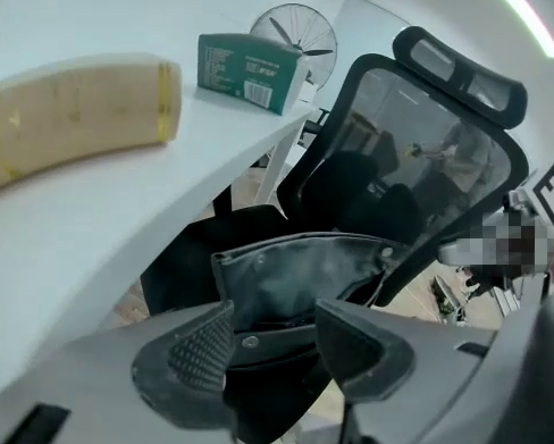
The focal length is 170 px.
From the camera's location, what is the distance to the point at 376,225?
429mm

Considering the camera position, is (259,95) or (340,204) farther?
(340,204)

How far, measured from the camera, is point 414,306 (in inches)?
55.10

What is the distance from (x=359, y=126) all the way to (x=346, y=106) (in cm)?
7.1

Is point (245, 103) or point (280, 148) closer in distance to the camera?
point (245, 103)

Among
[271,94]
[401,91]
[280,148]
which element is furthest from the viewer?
[280,148]

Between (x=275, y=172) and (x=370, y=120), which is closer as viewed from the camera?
(x=370, y=120)

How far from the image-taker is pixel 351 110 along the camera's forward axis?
40.9 centimetres

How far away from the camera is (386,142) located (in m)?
0.383

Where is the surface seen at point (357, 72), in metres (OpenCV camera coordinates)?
(0.231, -0.427, 0.364)

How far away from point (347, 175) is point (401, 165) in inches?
5.72

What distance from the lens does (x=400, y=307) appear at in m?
1.329

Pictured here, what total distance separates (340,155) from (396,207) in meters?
0.209

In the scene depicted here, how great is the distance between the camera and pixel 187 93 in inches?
7.99

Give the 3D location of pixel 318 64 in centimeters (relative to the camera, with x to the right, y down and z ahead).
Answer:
(38.6, -144.3, 119.6)

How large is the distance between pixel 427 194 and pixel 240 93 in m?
0.472

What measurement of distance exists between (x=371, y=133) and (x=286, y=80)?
12.60 inches

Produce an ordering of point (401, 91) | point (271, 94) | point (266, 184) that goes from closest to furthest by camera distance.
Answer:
point (271, 94) → point (401, 91) → point (266, 184)

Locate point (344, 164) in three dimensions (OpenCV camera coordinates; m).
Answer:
(0.190, -0.162, 0.446)

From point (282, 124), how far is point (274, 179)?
0.483 meters

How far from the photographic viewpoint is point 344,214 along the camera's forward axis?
0.475 meters

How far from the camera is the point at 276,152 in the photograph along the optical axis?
0.621 m

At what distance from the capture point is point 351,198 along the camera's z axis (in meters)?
0.455
